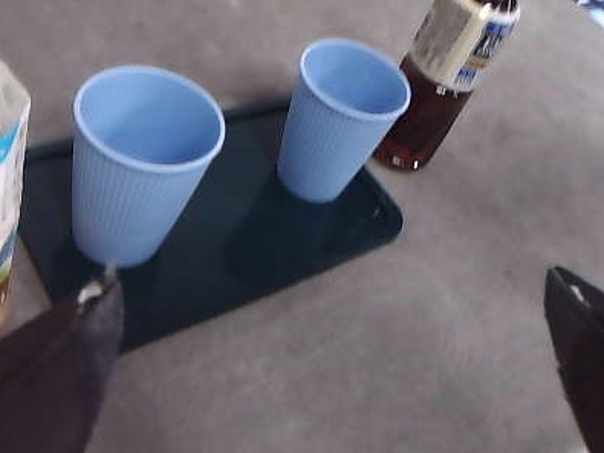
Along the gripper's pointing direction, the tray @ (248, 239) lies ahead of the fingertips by 32.6 cm.
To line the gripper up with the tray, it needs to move 6.2 cm to the left.
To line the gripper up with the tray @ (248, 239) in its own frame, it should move 6.2 cm to the left and 17.7 cm down.
